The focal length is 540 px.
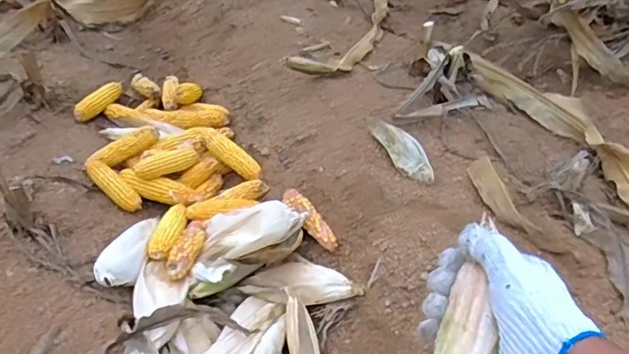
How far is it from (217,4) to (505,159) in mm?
979

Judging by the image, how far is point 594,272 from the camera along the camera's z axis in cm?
85.4

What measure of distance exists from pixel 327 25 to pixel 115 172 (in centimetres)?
70.6

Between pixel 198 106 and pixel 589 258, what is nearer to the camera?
pixel 589 258

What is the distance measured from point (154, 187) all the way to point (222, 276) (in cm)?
28.5

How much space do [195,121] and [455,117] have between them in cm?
59.2

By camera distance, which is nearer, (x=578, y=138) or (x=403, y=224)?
(x=403, y=224)

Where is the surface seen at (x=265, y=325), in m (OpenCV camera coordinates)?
(-0.075, 0.229, 0.823)

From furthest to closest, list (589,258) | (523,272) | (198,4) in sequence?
1. (198,4)
2. (589,258)
3. (523,272)

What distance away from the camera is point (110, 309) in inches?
34.60

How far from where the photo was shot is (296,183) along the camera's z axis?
41.98 inches

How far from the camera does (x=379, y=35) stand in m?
1.432

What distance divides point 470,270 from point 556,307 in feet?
0.225

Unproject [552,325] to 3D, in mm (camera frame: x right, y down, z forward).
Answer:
(151, 94, 340)

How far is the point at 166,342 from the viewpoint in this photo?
0.834 metres

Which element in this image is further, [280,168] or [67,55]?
[67,55]

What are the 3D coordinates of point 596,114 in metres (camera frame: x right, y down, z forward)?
(0.713, -0.160, 1.356)

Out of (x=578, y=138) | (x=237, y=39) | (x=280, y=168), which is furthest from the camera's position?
(x=237, y=39)

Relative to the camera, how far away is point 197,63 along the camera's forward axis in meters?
1.502

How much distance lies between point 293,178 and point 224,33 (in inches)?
24.95

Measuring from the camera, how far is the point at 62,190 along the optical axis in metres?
1.059

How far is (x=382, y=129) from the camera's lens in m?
1.060

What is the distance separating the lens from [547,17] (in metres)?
1.431
